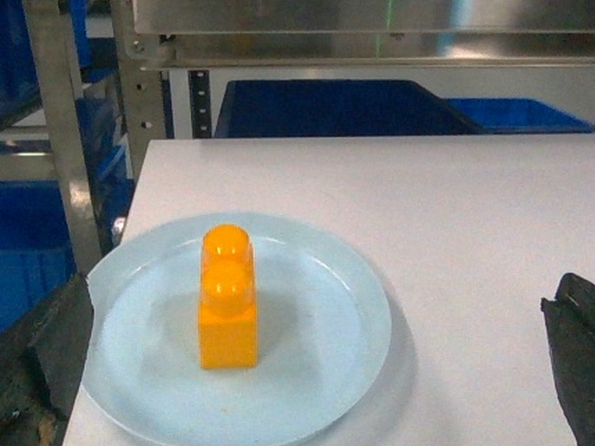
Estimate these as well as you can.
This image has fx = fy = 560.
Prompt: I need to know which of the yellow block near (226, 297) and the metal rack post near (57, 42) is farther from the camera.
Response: the metal rack post

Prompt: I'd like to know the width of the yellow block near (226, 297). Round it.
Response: 3 centimetres

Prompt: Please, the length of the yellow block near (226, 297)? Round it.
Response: 8 centimetres

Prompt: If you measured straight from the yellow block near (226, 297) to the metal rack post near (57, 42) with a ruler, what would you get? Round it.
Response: 41 centimetres

